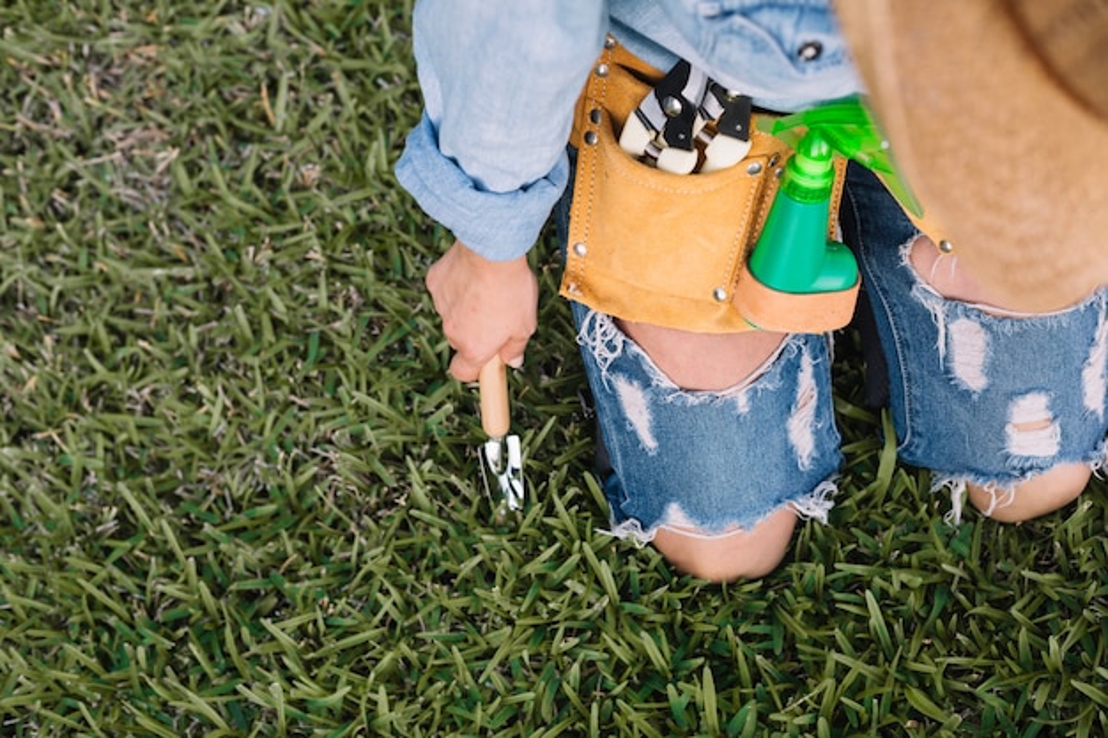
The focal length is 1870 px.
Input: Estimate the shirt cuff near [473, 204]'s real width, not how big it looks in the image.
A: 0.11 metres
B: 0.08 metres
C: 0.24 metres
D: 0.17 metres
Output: A: 0.11 metres
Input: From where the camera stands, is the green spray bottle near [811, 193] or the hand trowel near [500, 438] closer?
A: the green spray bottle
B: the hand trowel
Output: A: the green spray bottle
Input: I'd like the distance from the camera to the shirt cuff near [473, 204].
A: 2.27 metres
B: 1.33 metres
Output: B: 1.33 metres
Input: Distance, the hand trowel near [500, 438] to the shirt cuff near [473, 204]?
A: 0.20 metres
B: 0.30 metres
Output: B: 0.30 metres
